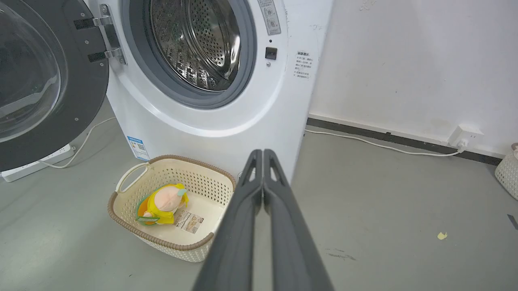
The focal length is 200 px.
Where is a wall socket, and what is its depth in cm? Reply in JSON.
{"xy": [468, 133], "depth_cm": 79.1}
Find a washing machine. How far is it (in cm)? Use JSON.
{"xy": [200, 66], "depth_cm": 52.9}
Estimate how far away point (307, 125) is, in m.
1.058
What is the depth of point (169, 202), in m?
0.520
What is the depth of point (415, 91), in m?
0.804
